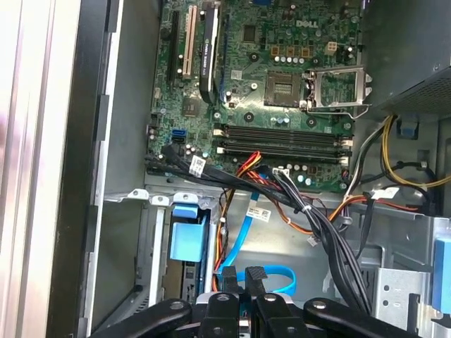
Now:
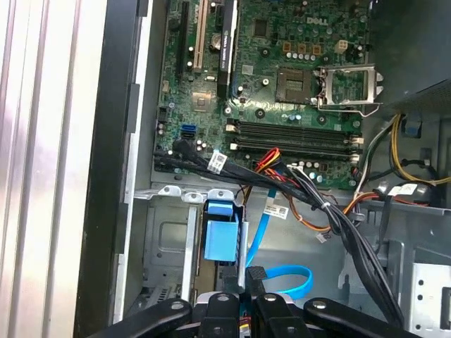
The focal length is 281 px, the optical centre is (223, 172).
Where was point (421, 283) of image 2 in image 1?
[386, 288]
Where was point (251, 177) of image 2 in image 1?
[232, 180]
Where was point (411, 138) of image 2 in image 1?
[407, 139]
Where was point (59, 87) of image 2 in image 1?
[62, 96]
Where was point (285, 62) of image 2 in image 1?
[273, 66]
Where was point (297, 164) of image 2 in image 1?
[284, 167]
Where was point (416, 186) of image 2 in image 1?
[397, 189]
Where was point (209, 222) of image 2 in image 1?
[175, 223]
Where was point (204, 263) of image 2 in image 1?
[172, 263]
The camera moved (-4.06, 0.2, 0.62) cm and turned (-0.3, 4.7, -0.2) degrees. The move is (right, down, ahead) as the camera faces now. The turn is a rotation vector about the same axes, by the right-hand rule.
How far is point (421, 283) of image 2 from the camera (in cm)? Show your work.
Match in image 1: (386, 288)
Lens distortion: small
Corrected for the turn = (386, 288) rotated by (0.3, -4.7, 0.2) degrees = (356, 282)
Parallax in x = 356 - 421 = -65 px
Pixels from centre = 356 - 223 = 133 px
Depth = (focal length × move right - pixels from centre × move ahead) / parallax = (281 × (-4.06) - 133 × 0.62) / (-65) = (-1140.86 - 82.46) / (-65) = -1223.32 / (-65) = 18.8 cm
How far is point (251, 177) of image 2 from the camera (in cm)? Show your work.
Match in image 1: (232, 180)
Lens distortion: small
Corrected for the turn = (232, 180) rotated by (0.3, -4.7, 0.2) degrees = (209, 179)
Parallax in x = 209 - 251 = -42 px
Pixels from centre = 209 - 223 = -14 px
Depth = (focal length × move right - pixels from centre × move ahead) / parallax = (281 × (-4.06) - (-14) × 0.62) / (-42) = (-1140.86 - (-8.68)) / (-42) = -1132.18 / (-42) = 27.0 cm
